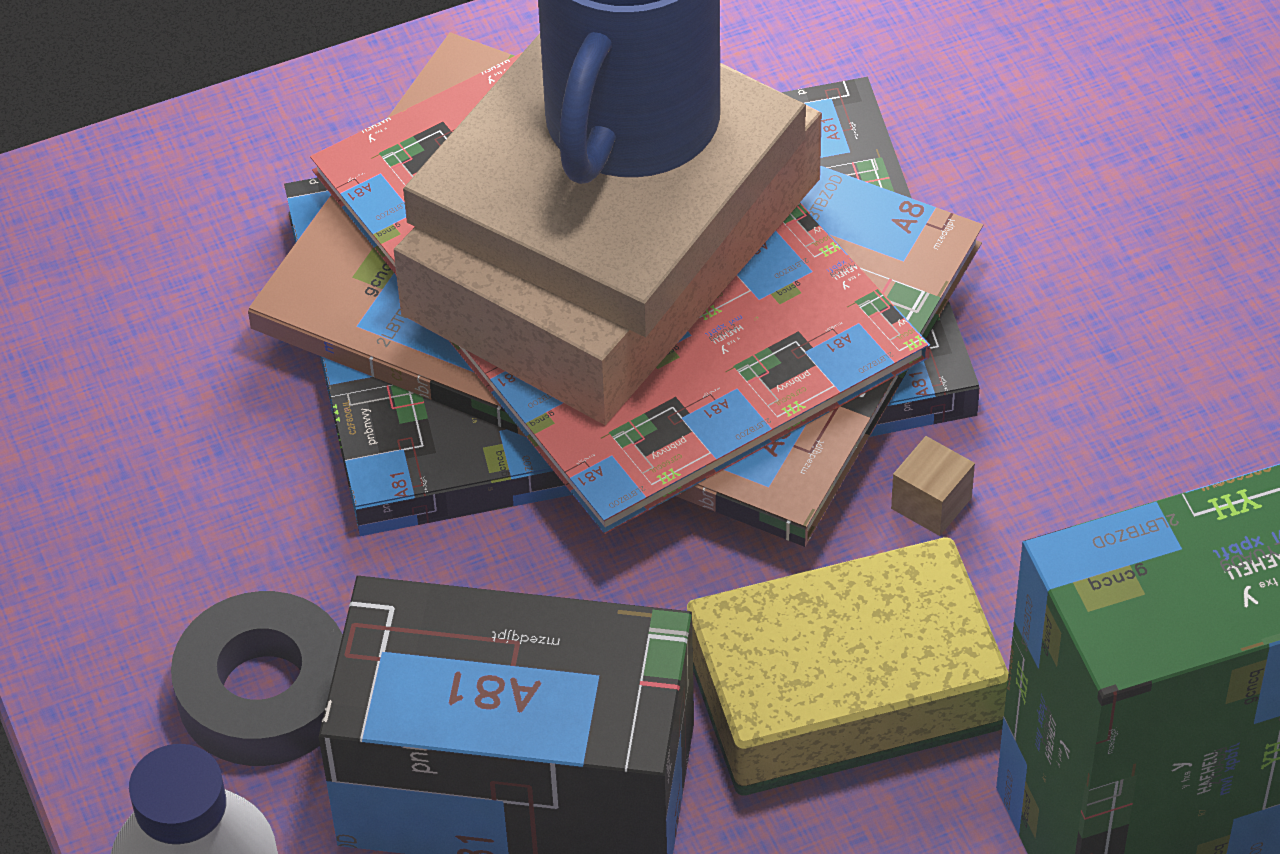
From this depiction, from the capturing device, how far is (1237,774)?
4.074 ft

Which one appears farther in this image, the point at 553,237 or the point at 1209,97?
the point at 1209,97

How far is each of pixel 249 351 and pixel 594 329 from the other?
17.5 centimetres

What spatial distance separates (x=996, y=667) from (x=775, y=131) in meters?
0.228

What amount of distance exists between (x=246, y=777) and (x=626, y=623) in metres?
0.163

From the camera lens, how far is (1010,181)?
1.513 metres

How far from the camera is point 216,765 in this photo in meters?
1.165

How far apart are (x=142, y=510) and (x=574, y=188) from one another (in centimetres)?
21.4

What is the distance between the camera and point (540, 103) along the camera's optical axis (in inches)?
55.33

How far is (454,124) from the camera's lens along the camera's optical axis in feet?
4.872

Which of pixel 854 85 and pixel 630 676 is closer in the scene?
pixel 630 676

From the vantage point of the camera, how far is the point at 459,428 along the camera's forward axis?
141.7cm

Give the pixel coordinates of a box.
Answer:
(506,722)

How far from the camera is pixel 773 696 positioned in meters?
1.318

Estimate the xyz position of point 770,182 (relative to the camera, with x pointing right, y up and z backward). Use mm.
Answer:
(51, 96, -1417)

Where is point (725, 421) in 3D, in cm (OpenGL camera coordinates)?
(3.3, 0.2, -138.9)

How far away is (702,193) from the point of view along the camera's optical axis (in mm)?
1376

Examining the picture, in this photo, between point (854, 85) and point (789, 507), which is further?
point (854, 85)
